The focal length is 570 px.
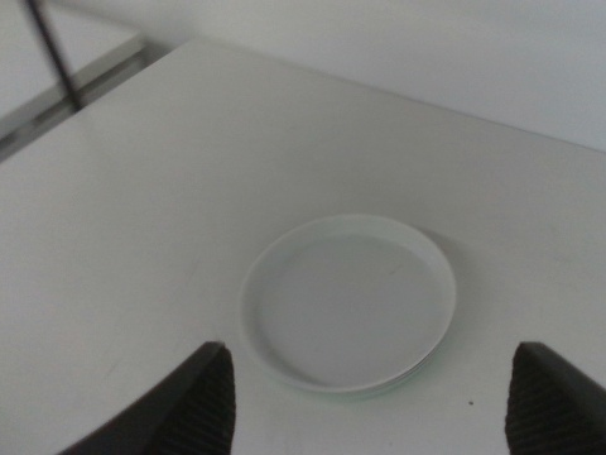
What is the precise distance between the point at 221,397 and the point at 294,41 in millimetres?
747

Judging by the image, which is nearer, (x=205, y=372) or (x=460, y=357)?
(x=205, y=372)

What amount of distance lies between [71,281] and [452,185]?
0.393m

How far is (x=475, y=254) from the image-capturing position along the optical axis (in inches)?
20.14

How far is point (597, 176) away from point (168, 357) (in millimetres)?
435

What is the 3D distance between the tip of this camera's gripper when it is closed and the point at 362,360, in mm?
352

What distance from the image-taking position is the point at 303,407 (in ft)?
1.468

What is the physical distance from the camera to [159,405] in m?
0.089

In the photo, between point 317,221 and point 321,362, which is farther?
point 317,221

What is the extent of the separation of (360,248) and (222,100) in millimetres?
316

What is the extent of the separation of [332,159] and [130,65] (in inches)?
19.01

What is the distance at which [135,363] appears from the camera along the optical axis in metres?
0.508

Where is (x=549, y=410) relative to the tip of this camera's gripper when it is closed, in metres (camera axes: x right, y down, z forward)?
(0.027, 0.000, -0.023)

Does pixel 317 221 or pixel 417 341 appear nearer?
pixel 417 341

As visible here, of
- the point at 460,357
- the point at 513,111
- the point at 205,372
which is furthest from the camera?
the point at 513,111

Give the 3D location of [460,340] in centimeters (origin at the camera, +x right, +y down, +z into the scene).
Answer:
(12.8, 9.2, 45.9)

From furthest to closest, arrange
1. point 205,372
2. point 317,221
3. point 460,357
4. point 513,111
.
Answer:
point 513,111
point 317,221
point 460,357
point 205,372

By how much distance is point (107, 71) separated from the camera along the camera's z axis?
91.3 centimetres

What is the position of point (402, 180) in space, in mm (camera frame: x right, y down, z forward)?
(103, -49, 590)

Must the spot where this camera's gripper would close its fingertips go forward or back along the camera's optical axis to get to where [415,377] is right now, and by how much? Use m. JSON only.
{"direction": "forward", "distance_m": 0.328}

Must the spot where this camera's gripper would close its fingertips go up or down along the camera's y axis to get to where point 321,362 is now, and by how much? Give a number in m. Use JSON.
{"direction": "down", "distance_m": 0.079}

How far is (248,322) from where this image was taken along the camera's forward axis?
498 millimetres

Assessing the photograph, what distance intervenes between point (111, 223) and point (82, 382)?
0.617 ft

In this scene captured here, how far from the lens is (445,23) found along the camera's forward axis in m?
0.634

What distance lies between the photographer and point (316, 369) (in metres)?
0.464

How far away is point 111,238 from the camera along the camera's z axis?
61.7 cm

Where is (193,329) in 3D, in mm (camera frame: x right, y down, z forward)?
(-97, 91, 519)
